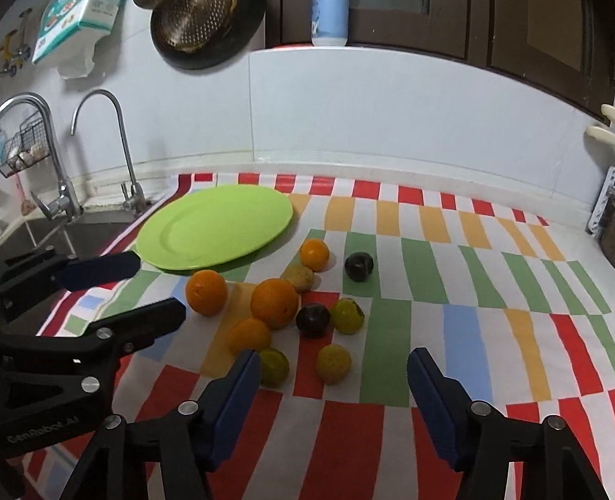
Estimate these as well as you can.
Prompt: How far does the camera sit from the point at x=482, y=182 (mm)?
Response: Roughly 415 mm

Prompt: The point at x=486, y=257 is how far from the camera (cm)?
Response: Roughly 30.8 cm

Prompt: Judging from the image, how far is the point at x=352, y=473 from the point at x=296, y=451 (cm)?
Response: Roughly 3.8 cm

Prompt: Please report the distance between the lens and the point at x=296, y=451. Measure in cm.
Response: Roughly 14.4 cm

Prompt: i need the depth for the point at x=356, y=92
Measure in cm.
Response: Roughly 39.2 cm

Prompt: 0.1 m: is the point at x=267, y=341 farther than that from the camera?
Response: Yes

